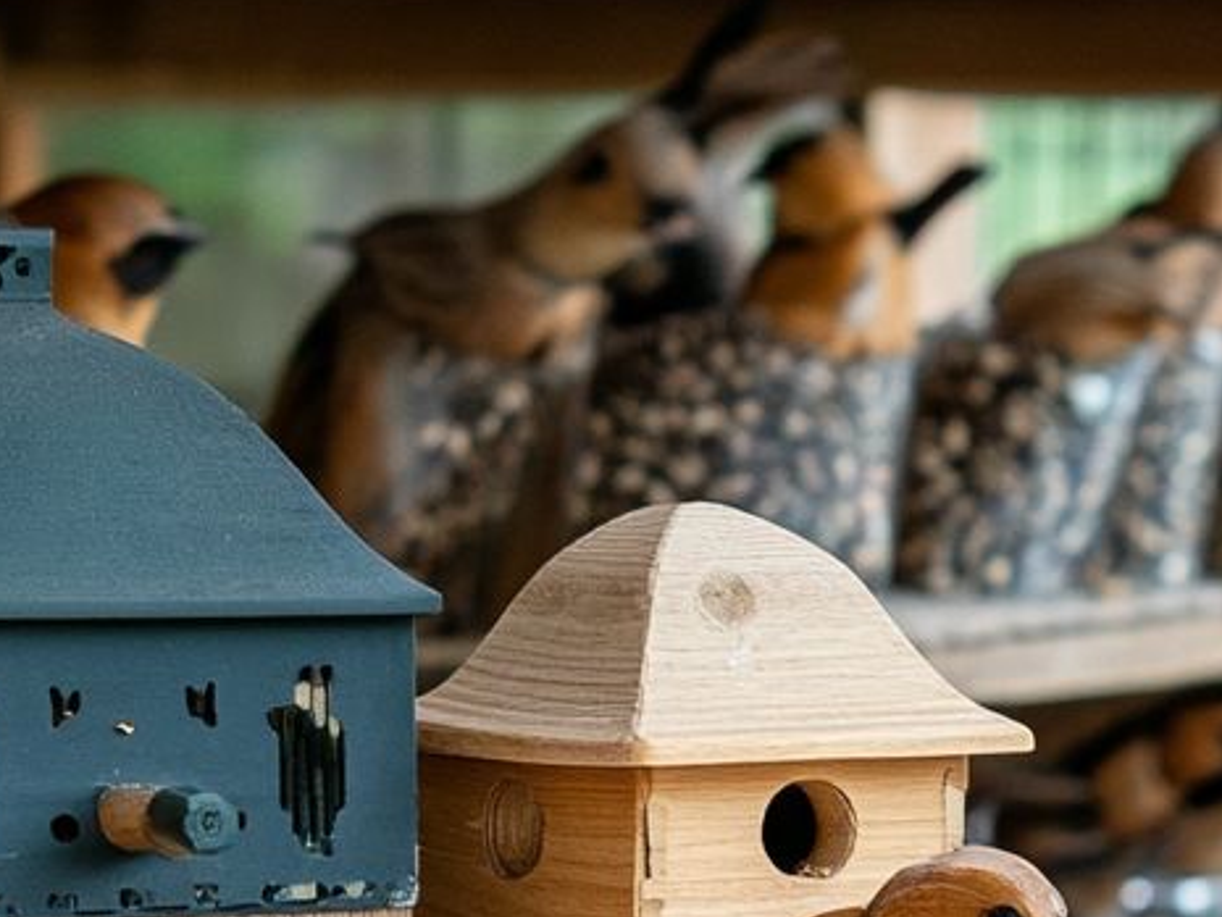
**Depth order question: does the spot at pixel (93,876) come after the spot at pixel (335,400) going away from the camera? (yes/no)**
No.

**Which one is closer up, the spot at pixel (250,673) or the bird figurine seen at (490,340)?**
The spot at pixel (250,673).

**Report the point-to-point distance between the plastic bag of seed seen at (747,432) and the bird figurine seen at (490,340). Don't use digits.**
Eight centimetres.

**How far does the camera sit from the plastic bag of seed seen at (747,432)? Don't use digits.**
One hundred seventy-one centimetres.

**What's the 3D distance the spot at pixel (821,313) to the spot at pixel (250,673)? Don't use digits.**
Fifty-one centimetres.

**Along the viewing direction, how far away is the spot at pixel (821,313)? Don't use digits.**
One hundred seventy centimetres.

